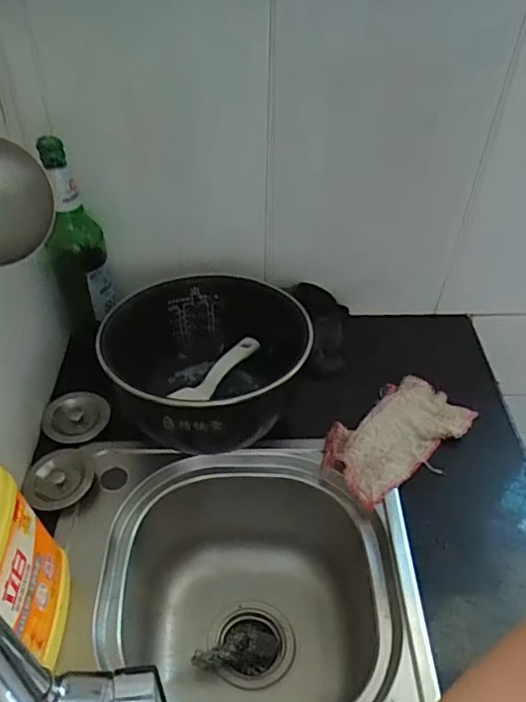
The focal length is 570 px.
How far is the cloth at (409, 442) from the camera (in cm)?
66.5
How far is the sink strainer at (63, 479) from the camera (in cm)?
64.2
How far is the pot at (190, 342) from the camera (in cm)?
67.0
